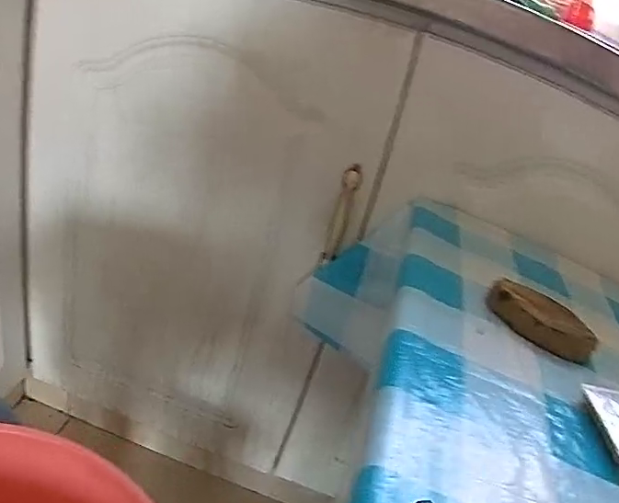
- What's the camera depth reading for the point at (354, 221)?
(A) 89.1 cm (B) 60.2 cm (C) 131.8 cm
- (B)
- Judging from the image, how far is the point at (456, 260) from the point at (311, 252)?
(A) 10.8 cm (B) 5.5 cm (C) 42.5 cm (D) 21.4 cm
- (D)
- Which has more distance from the camera: the point at (456, 260) or the point at (348, 446)?
(A) the point at (348, 446) (B) the point at (456, 260)
- (A)
